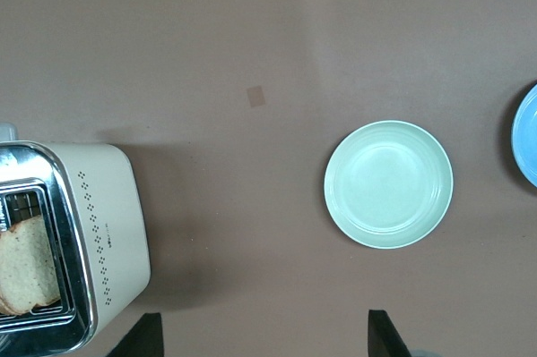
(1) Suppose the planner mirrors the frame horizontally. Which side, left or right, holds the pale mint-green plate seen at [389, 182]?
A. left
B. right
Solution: A.
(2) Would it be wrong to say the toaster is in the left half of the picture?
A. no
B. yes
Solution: A.
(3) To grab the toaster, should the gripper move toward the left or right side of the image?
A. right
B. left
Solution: B.
